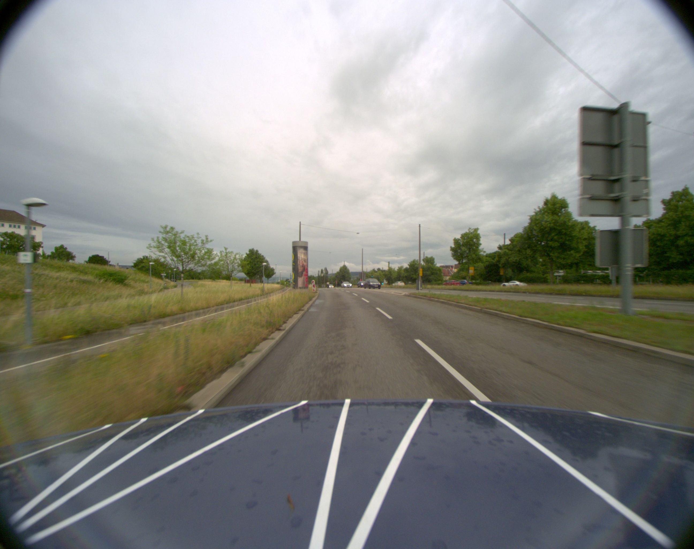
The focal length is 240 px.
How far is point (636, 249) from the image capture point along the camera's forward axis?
6348 millimetres

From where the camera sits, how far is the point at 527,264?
1862 inches

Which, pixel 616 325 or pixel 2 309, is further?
pixel 2 309

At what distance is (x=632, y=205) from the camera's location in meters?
6.50

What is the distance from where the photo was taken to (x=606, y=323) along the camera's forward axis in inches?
235

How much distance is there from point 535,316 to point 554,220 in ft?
72.8

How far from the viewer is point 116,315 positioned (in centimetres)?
1058

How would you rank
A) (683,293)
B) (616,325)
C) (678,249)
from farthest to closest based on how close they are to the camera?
(678,249), (683,293), (616,325)

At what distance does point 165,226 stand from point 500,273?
196ft

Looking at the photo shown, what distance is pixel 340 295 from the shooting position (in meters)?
22.5

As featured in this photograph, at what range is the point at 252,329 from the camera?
6.86 meters

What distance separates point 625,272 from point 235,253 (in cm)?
3288

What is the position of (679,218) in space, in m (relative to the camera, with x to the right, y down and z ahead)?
(42.24, -7.47, 31.11)

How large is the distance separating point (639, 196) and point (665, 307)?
886 centimetres

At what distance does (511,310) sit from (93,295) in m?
28.4

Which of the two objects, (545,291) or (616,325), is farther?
(545,291)

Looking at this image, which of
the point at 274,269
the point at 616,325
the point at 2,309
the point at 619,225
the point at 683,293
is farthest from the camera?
the point at 274,269

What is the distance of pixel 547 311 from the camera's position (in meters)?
8.19

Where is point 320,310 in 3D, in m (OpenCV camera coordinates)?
(-1.37, 1.66, 12.12)

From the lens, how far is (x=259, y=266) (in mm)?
41753

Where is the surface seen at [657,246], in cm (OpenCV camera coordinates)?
(4099, -408, 3227)

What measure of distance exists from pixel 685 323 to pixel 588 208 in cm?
333
